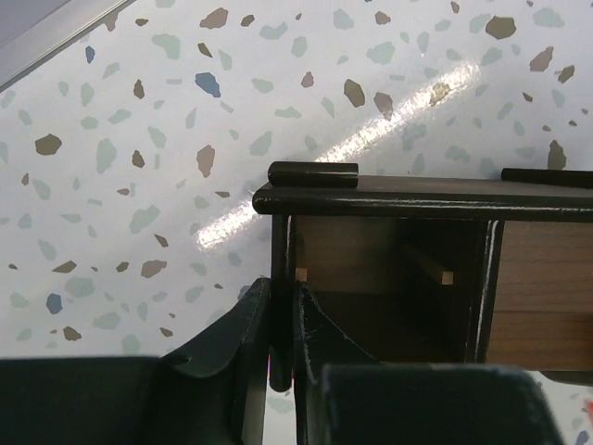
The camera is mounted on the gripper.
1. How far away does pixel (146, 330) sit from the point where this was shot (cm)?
27.4 centimeters
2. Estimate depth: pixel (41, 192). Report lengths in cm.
26.1 centimeters
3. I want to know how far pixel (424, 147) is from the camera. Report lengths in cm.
26.2 centimeters
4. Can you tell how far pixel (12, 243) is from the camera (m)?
0.265 meters
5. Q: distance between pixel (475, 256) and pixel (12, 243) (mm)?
309 millimeters
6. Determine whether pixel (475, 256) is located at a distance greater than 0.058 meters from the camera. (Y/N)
Y
